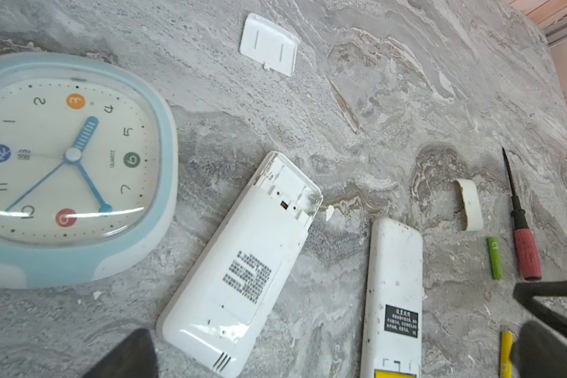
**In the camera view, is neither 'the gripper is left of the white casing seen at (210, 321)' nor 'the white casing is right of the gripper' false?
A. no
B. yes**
A

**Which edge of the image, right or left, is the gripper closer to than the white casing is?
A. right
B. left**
A

